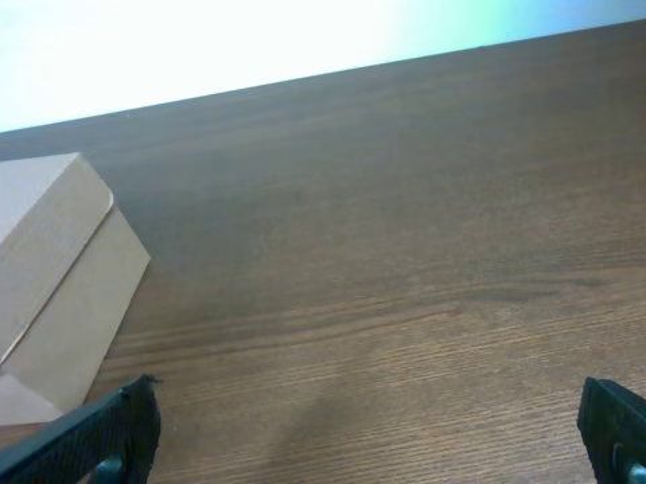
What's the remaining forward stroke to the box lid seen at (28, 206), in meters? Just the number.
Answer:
0.150
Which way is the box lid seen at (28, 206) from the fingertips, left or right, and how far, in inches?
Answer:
left: 7.5
